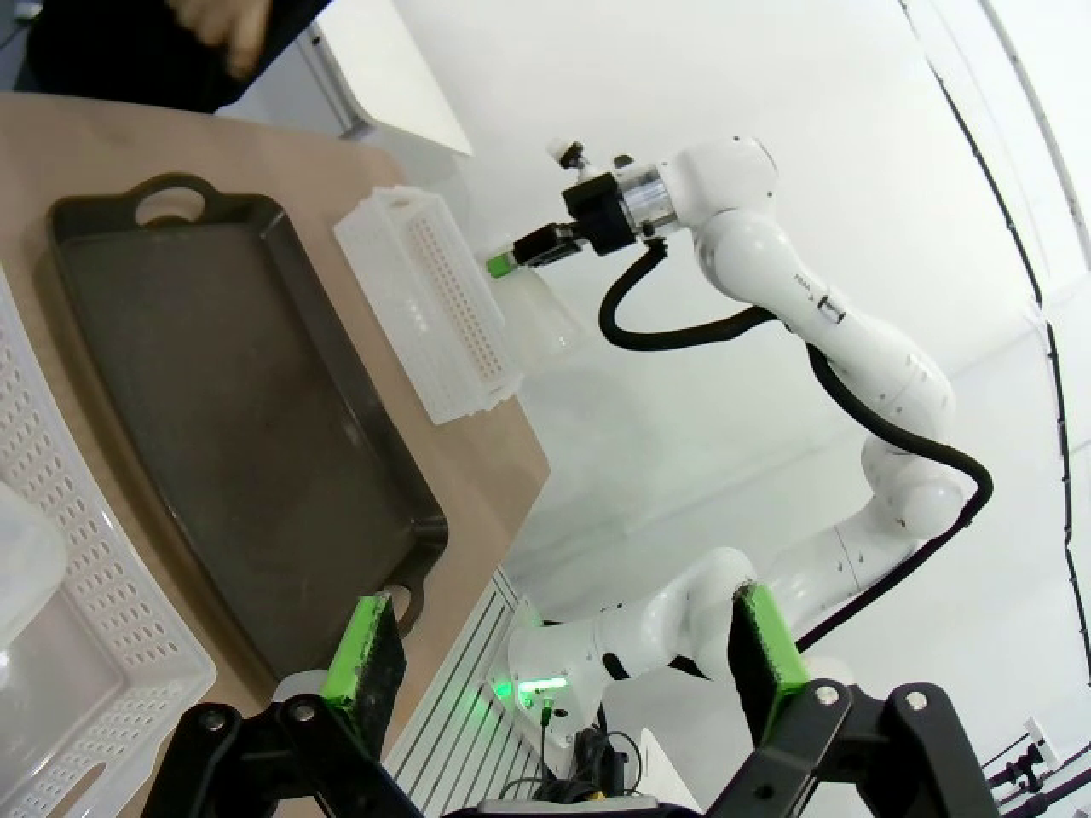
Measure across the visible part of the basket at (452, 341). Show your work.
True size ~ 28.5 cm
Edges: (375, 190), (489, 407)
Size in pixels = sqrt((489 - 375)**2 + (407 - 190)**2) = 245 px
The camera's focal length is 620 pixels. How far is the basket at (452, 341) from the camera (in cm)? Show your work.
Depth = focal length * true size / size in pixels = 620 * 28.5 / 245 = 72.1 cm
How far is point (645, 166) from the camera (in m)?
0.680
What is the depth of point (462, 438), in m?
0.771
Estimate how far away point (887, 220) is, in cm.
127.2
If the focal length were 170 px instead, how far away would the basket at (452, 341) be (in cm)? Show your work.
Depth = focal length * true size / size in pixels = 170 * 28.5 / 245 = 19.8 cm
